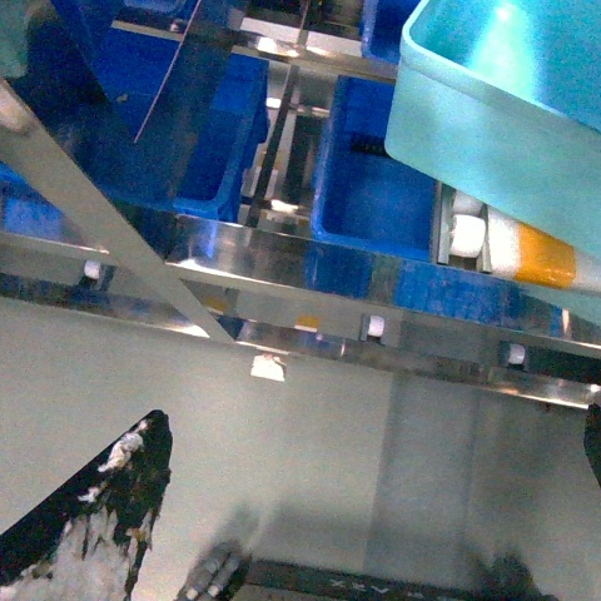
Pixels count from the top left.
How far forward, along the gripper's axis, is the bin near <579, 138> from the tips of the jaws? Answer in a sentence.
The approach depth from the fingertips to the bin near <579, 138> is about 19.8 cm.
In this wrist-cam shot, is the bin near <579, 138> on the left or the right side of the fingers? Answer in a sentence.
Relative to the gripper, the bin near <579, 138> is on the right.
